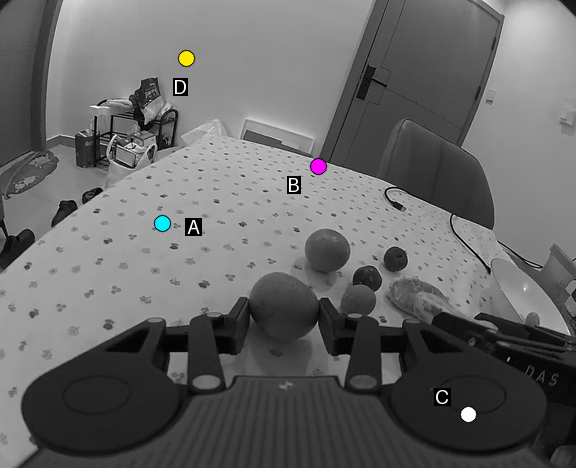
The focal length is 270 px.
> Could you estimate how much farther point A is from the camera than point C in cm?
approximately 17.9 cm
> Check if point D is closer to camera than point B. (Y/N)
N
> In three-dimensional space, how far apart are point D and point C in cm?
approximately 193.2 cm
